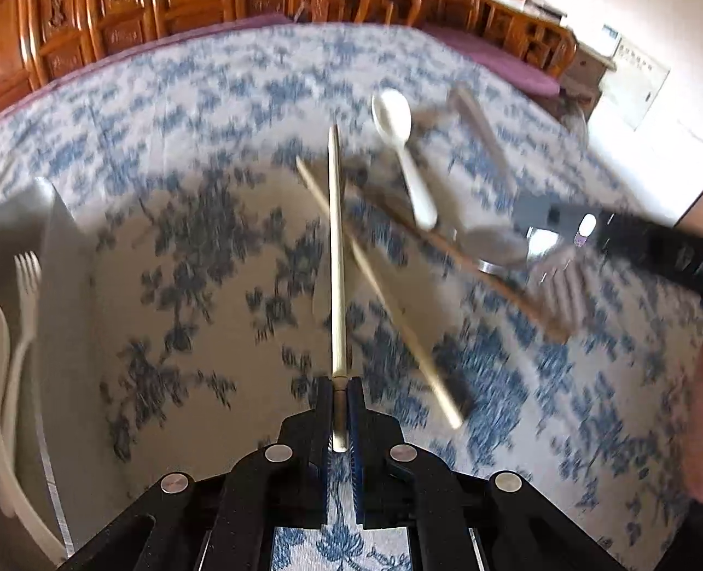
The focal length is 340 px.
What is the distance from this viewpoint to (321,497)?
0.061 meters

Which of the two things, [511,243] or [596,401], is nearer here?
[596,401]

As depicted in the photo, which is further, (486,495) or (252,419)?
(252,419)

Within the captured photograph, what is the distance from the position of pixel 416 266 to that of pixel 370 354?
62mm

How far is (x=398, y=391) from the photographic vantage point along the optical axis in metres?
0.148

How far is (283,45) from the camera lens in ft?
1.257

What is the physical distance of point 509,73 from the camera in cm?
75.7

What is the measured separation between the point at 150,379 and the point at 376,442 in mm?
115

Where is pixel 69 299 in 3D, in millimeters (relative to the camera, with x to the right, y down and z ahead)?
(-134, 4, 119)

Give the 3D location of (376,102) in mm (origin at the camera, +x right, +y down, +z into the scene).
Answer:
(23, -161, 264)

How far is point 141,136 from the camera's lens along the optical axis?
0.767 feet

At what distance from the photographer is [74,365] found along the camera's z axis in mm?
105

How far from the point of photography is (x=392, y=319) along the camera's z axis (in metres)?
0.168

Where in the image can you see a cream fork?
(27,283)

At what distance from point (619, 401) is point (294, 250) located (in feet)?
0.746

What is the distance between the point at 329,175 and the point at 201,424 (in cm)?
17.3

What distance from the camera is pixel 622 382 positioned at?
165 millimetres

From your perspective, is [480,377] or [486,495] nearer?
[486,495]
